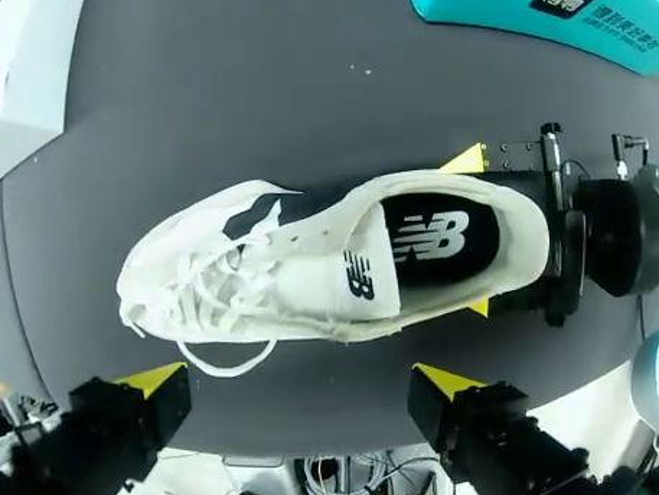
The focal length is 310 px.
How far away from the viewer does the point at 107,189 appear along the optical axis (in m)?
0.237

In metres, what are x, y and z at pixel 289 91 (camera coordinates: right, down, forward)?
(-0.030, -0.128, 0.225)

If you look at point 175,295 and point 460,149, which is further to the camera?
point 460,149

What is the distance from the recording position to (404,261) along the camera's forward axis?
0.629 ft

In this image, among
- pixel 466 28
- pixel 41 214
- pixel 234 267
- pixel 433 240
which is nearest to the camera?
pixel 234 267

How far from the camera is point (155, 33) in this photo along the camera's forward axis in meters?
0.218

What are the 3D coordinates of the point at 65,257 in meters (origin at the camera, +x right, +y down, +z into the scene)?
(-0.295, 0.007, 0.246)

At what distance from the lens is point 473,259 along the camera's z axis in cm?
18.5

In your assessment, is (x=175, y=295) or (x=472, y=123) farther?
(x=472, y=123)

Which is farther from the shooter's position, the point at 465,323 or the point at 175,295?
the point at 465,323

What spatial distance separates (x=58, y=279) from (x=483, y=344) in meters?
0.462

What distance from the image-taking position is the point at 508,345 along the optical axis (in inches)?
9.53

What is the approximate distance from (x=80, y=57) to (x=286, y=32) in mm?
265

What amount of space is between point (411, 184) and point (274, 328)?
9.9 cm

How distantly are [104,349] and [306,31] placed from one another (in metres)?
0.386

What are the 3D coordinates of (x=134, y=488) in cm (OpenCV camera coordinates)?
(-124.2, 160.3, 121.3)

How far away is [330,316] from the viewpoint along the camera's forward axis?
14.3 centimetres

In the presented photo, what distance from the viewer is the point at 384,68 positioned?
0.723 feet

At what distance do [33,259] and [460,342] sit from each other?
49.7cm

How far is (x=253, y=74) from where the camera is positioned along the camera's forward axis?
224 millimetres

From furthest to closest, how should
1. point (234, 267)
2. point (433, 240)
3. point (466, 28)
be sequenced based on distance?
point (466, 28) → point (433, 240) → point (234, 267)

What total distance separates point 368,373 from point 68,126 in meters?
0.414

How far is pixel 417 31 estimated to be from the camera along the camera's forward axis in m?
0.215
